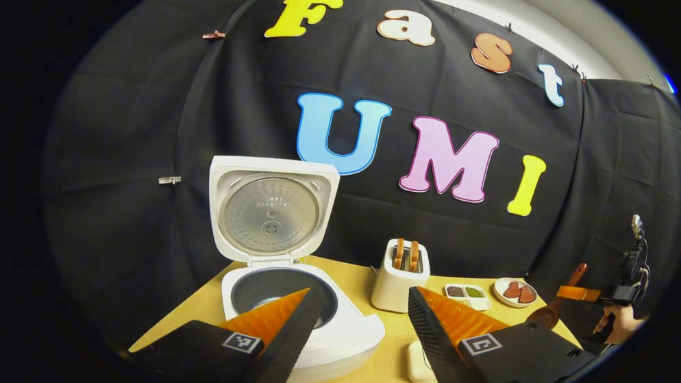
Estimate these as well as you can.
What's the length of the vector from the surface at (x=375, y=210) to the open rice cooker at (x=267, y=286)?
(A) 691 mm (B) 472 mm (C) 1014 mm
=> (B)
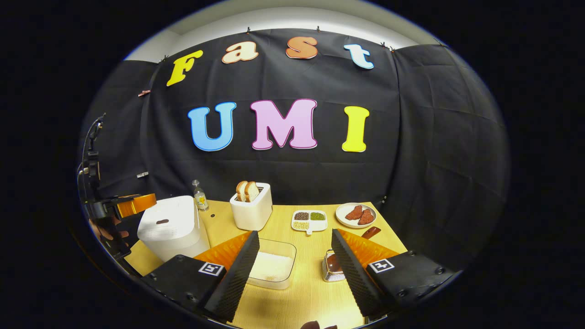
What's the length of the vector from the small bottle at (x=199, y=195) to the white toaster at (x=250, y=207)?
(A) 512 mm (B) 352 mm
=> (B)
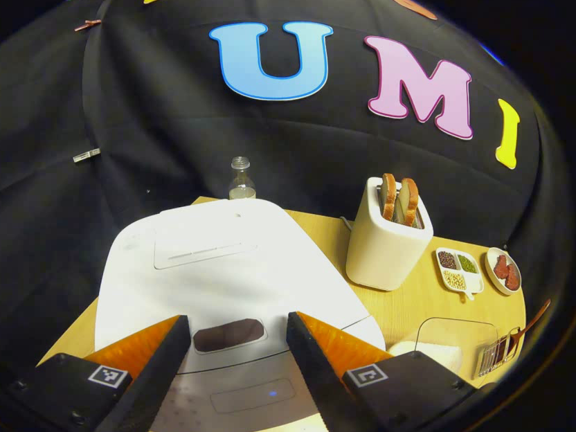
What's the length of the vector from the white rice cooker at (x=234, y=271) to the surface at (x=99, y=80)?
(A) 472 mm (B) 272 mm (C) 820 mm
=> (C)
